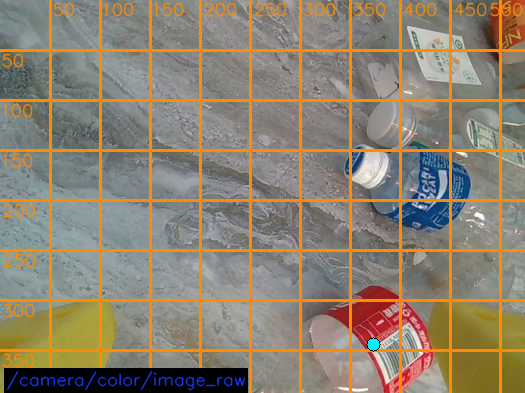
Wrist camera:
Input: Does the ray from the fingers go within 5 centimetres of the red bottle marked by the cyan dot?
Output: no
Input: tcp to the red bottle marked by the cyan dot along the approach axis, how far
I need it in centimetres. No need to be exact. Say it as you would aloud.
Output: six centimetres
